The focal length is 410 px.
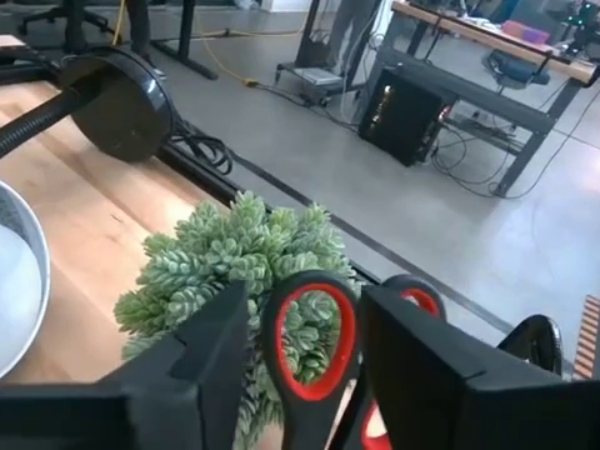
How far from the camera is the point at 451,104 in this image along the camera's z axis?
8.921 feet

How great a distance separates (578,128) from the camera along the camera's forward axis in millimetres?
3773

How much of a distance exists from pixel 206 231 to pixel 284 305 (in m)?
0.07

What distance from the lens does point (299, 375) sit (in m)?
0.19

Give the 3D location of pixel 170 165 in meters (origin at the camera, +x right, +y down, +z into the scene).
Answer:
(-0.155, -0.071, 0.476)

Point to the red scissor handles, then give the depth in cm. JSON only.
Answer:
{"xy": [313, 331], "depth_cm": 19.5}

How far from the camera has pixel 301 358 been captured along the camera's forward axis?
0.626 ft

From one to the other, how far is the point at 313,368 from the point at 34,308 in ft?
0.61

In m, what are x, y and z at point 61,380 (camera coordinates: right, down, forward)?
(-0.156, 0.102, 0.253)

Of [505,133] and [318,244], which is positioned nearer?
[318,244]

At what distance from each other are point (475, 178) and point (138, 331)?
10.304ft

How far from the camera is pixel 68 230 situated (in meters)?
0.35

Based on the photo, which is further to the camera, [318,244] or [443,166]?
[443,166]

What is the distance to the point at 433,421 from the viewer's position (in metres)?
0.07

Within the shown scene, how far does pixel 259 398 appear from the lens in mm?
185

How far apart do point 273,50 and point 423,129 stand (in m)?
1.94

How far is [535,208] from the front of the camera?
291.5cm

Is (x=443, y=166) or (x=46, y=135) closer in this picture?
(x=46, y=135)
